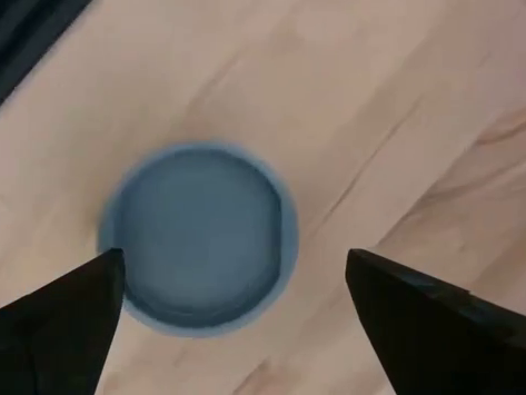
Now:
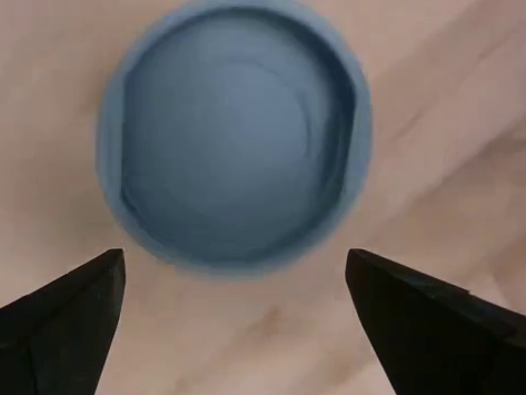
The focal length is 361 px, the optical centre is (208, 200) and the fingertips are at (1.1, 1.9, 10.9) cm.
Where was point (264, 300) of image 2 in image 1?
[252, 354]
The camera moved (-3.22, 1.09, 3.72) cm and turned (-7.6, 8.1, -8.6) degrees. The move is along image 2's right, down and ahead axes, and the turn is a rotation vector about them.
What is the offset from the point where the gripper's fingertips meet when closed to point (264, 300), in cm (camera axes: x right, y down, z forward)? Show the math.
In image 1: (252, 354)
Lens distortion: small
Without the rotation = (252, 354) rotated by (7.6, -8.1, 8.6) degrees = (181, 301)
Shift in x = 181 − 264 = -83 px
Pixels from centre = 181 − 208 = -27 px
Depth = (focal length × move right − pixels from centre × move ahead) ÷ shift = (361 × (-3.22) − (-27) × 3.72) ÷ (-83) = (-1162.42 − (-100.44)) ÷ (-83) = -1061.98 ÷ (-83) = 12.8 cm
Right of the camera = (x − centre x) × depth ÷ focal length = (264 − 208) × 12.8 ÷ 361 = 2.0 cm
Down from the camera = (y − centre y) × depth ÷ focal length = (300 − 200) × 12.8 ÷ 361 = 3.5 cm
Offset = (right, down, depth) − fingertips = (2.0, 3.5, 12.8) − (1.1, 1.9, 10.9) = (0.9, 1.6, 1.9) cm
Is that point where the fingertips would close? no
